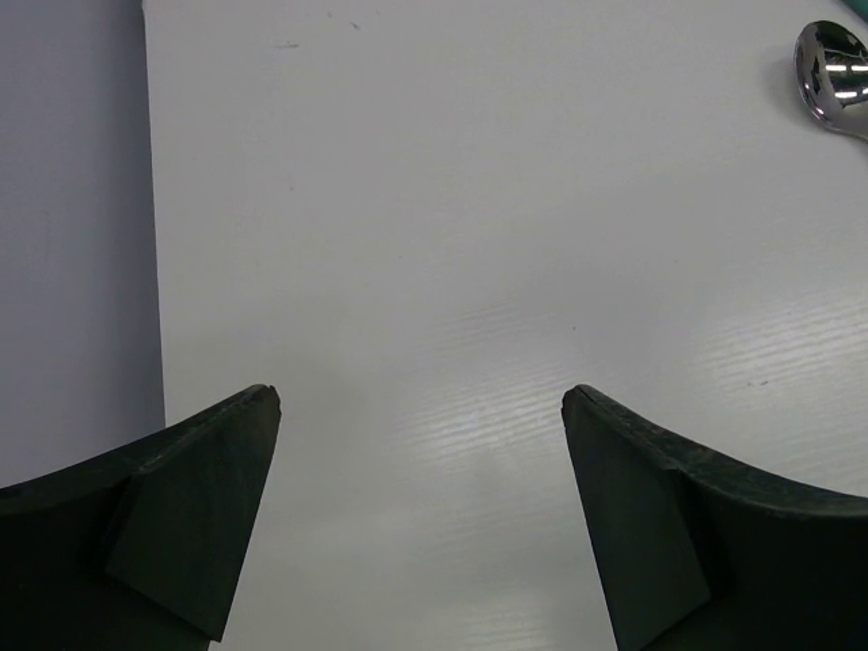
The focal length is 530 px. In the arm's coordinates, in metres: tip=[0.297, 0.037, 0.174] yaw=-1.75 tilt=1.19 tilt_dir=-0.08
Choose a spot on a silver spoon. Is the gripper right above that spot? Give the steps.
Silver spoon: at (830, 54)
Where the gripper would land: (501, 440)
Error right in the image ≈ 0.190 m
Error up in the image ≈ 0.193 m
Image right, in the arm's axes = (cos(yaw), sin(yaw)) = (cos(-1.75), sin(-1.75)) = (-0.178, -0.984)
Image up, in the arm's axes = (-sin(yaw), cos(yaw)) = (0.984, -0.178)
Move = error right × image right + error up × image up = 0.190 × (-0.178, -0.984) + 0.193 × (0.984, -0.178) = (0.156, -0.221) m
Target = tip + move = (0.297, 0.037) + (0.156, -0.221) = (0.453, -0.184) m
Length of the move = √(0.156² + (-0.221)²) = 0.271 m
Lined up (within 0.02 m)? 0.271 ≥ 0.02, so no
